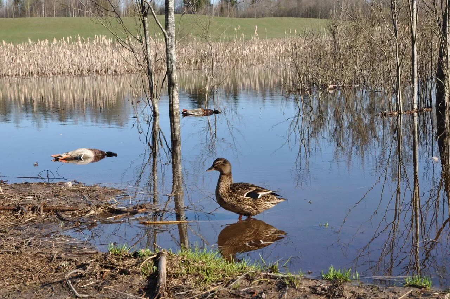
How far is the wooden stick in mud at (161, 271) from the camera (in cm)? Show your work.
Edge pixels: (163, 250), (160, 297)
True size ≈ 33.9 cm
Apparent size = √((163 - 160)² + (297 - 250)²) = 47 px
Focal length ≈ 480 px
Distance = focal length × true size / apparent size = 480 × 33.9 / 47 = 346.2 cm
